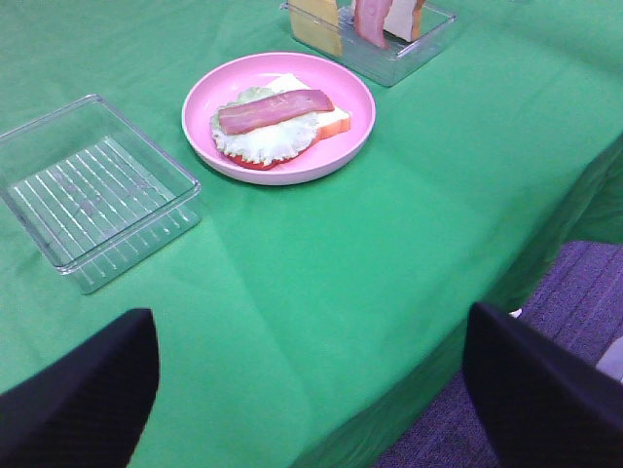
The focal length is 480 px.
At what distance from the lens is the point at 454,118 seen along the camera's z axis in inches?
22.09

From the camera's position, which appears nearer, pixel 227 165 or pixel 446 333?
pixel 446 333

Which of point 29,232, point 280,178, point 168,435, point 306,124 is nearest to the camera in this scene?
point 168,435

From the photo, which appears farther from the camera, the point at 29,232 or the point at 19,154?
the point at 19,154

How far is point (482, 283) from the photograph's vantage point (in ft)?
1.413

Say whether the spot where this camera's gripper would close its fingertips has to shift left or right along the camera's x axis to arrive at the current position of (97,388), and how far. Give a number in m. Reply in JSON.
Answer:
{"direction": "left", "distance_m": 0.039}

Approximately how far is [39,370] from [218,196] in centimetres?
21.1

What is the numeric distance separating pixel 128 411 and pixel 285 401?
0.883ft

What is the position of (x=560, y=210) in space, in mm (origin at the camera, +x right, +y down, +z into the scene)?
(265, -3, 512)

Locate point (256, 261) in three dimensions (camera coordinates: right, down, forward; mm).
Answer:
(-48, 44, 432)

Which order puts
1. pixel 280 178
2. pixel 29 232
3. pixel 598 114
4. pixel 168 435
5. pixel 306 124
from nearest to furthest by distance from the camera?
pixel 168 435 < pixel 29 232 < pixel 280 178 < pixel 306 124 < pixel 598 114

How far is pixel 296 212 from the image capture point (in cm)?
46.9

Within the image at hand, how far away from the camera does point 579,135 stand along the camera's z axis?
1.783 feet

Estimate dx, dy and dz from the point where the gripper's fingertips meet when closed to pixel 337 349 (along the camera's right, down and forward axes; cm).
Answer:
(2.2, 7.6, 25.8)

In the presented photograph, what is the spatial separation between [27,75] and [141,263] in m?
0.361

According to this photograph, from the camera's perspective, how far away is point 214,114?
52.7 centimetres

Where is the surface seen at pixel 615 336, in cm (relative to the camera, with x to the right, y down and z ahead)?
(70.9, 28.7, 112.4)

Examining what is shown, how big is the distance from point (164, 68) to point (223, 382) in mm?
432

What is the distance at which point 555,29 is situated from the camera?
2.255 feet

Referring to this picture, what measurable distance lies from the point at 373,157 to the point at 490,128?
0.145m

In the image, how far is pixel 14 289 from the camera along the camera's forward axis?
16.31 inches

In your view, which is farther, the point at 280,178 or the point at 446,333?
the point at 280,178

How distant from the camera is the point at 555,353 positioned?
0.092m

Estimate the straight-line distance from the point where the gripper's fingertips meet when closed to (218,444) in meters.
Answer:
0.257

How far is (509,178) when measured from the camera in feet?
1.639

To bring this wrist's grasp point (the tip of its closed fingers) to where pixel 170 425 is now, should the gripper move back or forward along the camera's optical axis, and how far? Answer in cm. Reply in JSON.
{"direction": "forward", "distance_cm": 22.2}

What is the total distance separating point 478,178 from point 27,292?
0.436 m
